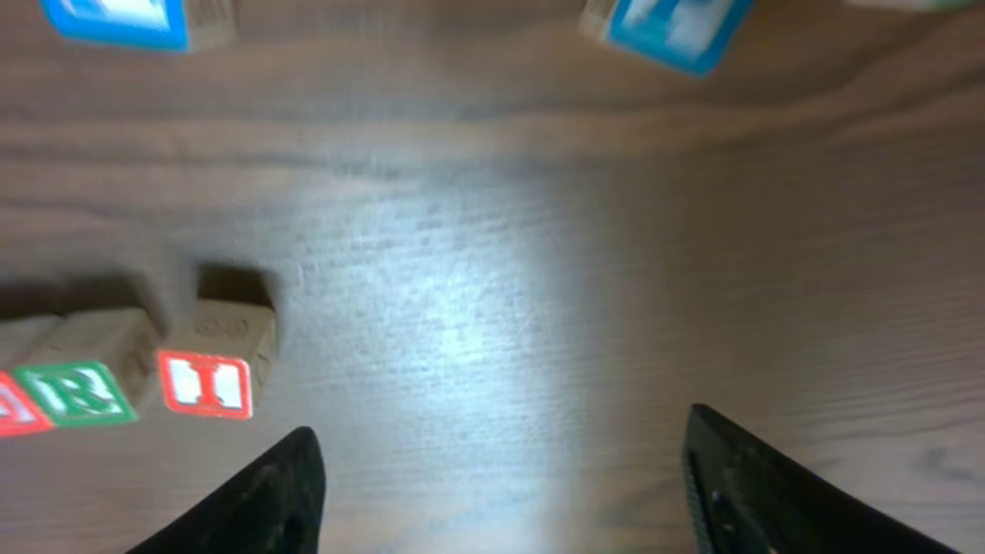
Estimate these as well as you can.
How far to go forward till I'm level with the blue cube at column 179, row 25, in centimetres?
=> 5.6
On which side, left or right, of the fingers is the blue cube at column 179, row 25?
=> left
